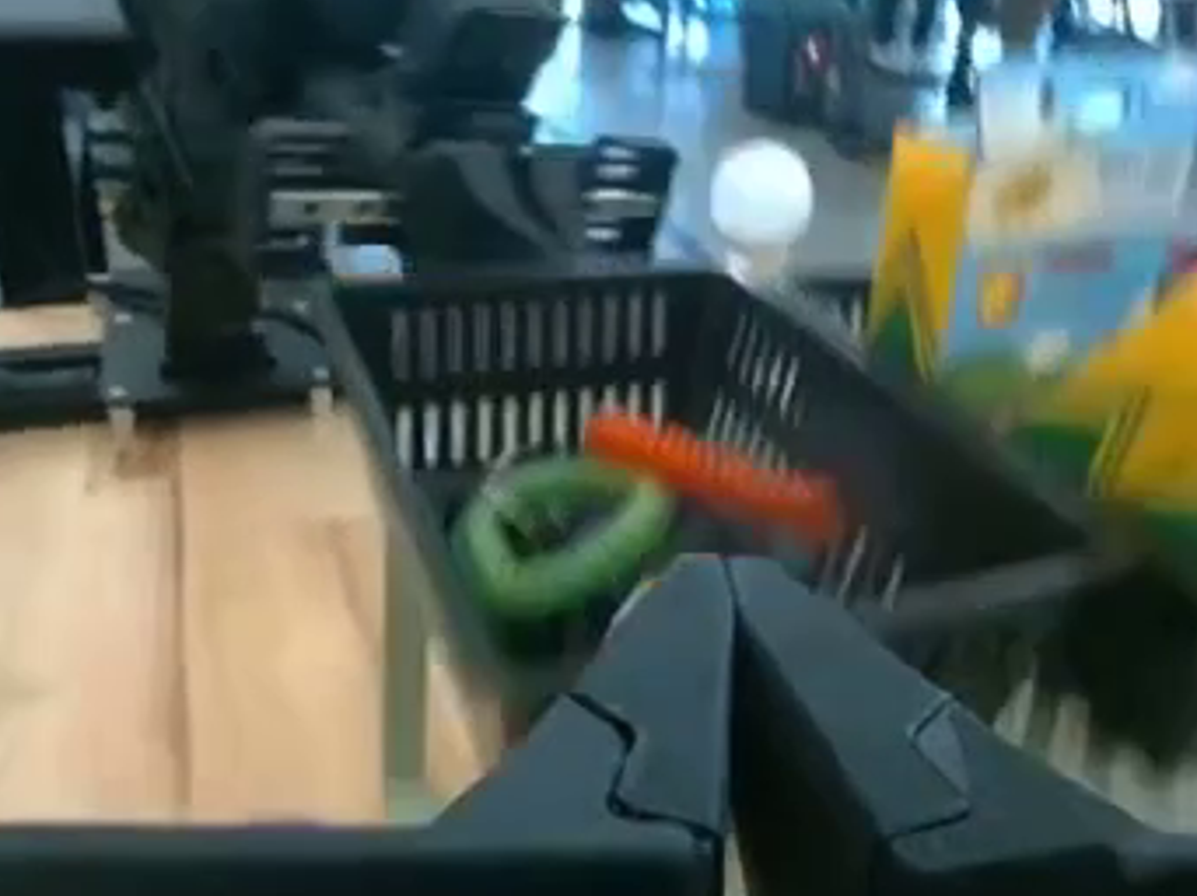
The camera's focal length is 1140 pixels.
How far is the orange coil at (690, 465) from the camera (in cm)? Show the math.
Physical span: about 5.7 cm
Endpoints: (586, 429), (840, 518)
Apparent span = sqrt((840 - 586)^2 + (518 - 429)^2) = 269 px
Distance from the camera = focal length * physical span / apparent span = 1140 * 5.7 / 269 = 24.2 cm
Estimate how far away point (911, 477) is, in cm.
23.2
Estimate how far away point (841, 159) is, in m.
4.532
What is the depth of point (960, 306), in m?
0.274
